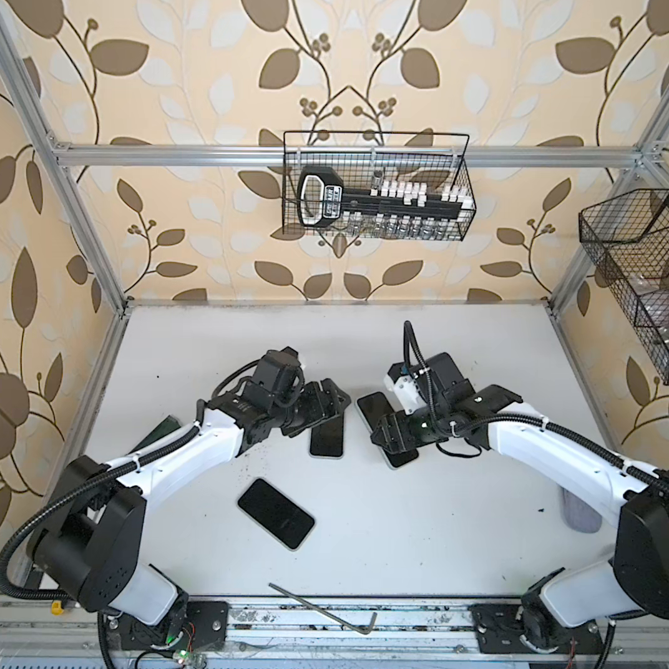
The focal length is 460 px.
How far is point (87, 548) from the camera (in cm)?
45.4
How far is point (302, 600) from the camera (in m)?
0.778
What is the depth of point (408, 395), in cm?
79.6
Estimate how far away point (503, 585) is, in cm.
80.3
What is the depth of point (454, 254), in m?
1.145
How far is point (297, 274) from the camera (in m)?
1.189
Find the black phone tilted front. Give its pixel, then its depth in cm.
(280, 515), 86.9 cm
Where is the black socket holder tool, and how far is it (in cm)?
(393, 209), 84.6 cm
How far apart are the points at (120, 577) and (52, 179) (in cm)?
84.7
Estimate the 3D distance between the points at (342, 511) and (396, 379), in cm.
28.3
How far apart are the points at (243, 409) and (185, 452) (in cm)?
12.5
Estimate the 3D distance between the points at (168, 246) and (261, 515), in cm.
67.5
